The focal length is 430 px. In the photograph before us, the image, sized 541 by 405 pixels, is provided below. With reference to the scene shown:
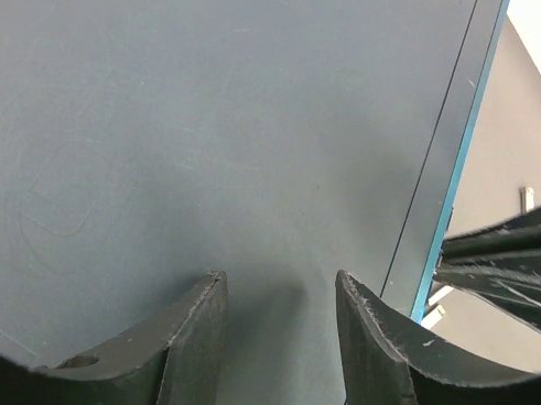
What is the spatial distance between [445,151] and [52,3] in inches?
6.89

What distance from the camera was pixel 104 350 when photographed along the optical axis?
0.08 meters

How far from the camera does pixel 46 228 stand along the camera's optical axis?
0.14 meters

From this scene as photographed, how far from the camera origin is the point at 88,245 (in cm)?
14.2

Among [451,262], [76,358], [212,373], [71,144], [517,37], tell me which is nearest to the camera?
[76,358]

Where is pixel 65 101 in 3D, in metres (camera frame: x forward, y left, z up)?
(0.152, 0.072, 0.035)

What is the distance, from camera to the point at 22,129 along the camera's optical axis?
145 mm

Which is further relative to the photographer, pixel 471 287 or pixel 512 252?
pixel 471 287

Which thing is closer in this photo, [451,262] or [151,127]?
[151,127]

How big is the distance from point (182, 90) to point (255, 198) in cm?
5.0

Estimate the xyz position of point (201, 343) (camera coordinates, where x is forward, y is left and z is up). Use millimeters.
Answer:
(106, 17, -35)

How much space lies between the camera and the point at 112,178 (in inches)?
5.93

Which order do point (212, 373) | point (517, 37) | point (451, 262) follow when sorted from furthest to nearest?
point (517, 37), point (451, 262), point (212, 373)

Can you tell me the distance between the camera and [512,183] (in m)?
0.62

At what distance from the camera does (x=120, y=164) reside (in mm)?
153

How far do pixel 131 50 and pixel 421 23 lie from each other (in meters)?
0.14

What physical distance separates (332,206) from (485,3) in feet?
0.53

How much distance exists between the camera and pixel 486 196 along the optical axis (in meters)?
0.60

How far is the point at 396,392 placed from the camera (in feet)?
0.23

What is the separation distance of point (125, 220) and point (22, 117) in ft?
0.16

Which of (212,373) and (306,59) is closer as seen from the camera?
(212,373)

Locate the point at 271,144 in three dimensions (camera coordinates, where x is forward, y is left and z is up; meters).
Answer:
(0.175, 0.000, 0.023)
